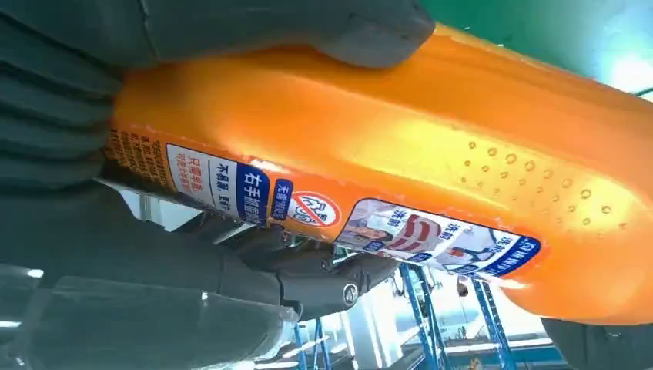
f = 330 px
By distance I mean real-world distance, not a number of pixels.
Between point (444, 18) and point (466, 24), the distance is 25 millimeters.
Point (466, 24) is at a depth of 275 millimeters.
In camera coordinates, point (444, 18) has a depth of 263 millimeters.
